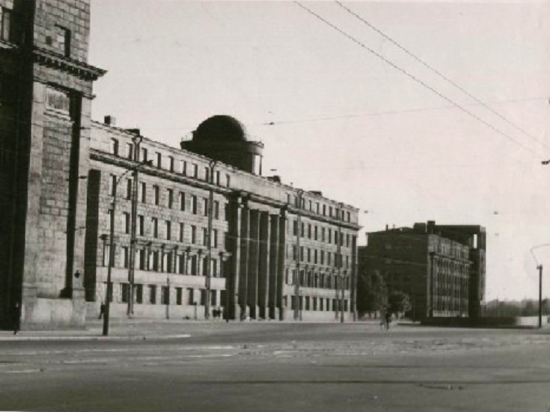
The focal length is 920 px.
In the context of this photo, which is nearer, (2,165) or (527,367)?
(527,367)

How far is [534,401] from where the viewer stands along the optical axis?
1525 centimetres

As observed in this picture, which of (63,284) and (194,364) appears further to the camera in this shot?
(63,284)

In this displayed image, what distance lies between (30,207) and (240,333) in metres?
15.4

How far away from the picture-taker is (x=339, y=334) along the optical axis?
57.3 meters

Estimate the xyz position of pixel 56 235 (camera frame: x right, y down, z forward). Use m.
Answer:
(-11.48, 1.54, 48.29)

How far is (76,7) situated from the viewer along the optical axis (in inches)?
1918

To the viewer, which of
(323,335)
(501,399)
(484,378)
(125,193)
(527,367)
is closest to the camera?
(501,399)

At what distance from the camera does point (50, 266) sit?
47.9m

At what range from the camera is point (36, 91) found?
152 feet

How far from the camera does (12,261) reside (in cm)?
4630

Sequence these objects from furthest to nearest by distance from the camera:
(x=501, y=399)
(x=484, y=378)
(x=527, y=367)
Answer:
(x=527, y=367) > (x=484, y=378) > (x=501, y=399)

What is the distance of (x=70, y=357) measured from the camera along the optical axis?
78.7 ft

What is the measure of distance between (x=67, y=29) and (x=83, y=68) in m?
2.20

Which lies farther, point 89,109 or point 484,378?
point 89,109

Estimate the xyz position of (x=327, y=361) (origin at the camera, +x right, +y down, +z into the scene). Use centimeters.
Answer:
(144, 430, 2532)

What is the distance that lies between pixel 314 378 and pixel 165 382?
342 centimetres

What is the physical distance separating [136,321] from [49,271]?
19.9 meters

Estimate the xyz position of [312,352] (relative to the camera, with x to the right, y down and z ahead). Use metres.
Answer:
(1.25, 4.93, 30.82)

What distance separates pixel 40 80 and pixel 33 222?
7.26 m

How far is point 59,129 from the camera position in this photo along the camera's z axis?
48.6 meters

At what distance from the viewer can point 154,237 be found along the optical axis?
79813mm

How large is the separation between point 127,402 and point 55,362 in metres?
8.95
